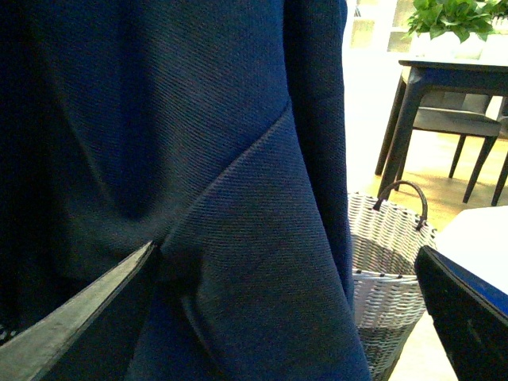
**Work out how far the gripper fingertips are from the hanging clothes at 199,159. Report lengths in inches. Tell me briefly.**
Looks like 1.7 inches.

